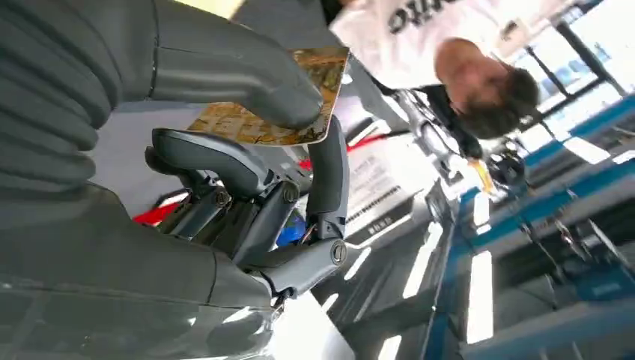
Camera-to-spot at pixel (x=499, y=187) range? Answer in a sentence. In this image, the depth of the spot at pixel (x=499, y=187) is roughly 1.96 m.
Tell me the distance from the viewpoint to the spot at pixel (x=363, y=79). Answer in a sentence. The spot at pixel (x=363, y=79) lies at roughly 3.47 m from the camera.
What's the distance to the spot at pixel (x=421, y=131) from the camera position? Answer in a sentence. The image puts the spot at pixel (x=421, y=131) at a depth of 1.87 m.
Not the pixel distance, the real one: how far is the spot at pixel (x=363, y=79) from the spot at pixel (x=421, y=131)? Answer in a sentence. The spot at pixel (x=363, y=79) and the spot at pixel (x=421, y=131) sit about 1.80 m from each other.
